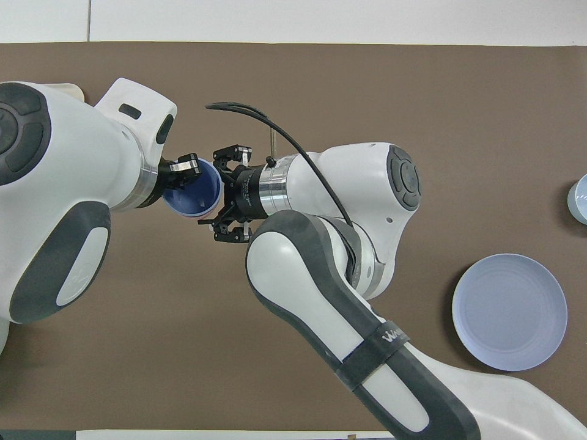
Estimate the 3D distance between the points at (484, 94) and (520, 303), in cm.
43.7
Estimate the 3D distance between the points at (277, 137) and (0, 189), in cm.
67.1
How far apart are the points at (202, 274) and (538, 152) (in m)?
0.74
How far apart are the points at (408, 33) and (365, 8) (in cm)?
10.7
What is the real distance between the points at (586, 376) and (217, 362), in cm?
72.4
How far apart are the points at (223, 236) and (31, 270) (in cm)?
34.1
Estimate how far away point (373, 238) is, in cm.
43.6
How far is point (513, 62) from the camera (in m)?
0.89
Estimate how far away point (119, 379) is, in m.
0.82
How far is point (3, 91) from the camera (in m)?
0.27
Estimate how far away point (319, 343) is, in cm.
36.2
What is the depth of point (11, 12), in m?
0.91
